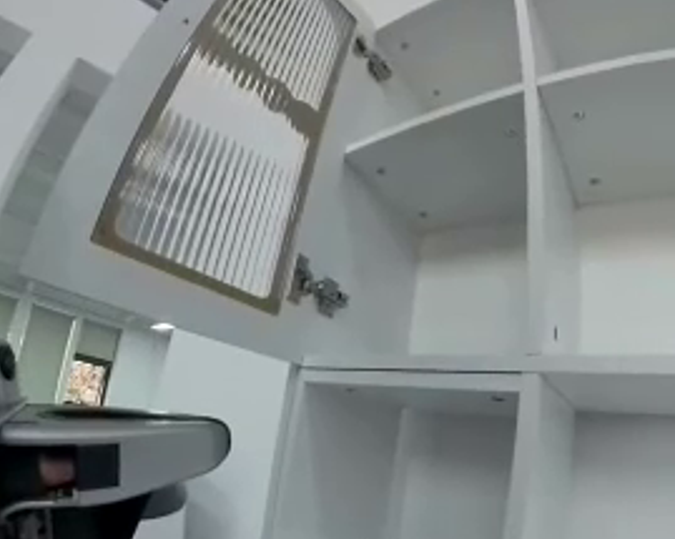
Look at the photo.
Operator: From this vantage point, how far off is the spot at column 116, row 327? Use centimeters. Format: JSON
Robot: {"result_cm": 604.5}
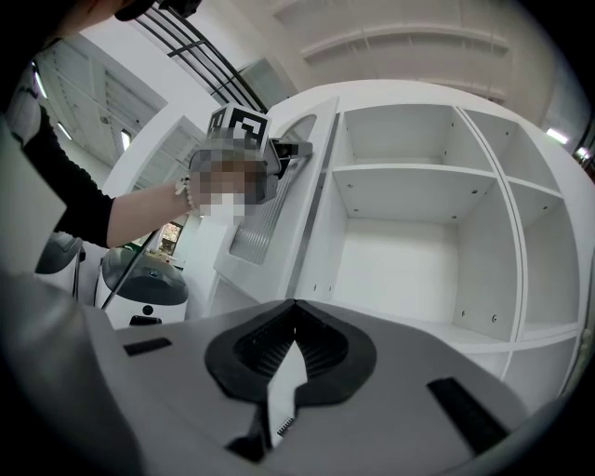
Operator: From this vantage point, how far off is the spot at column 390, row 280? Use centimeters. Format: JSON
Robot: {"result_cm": 36.7}
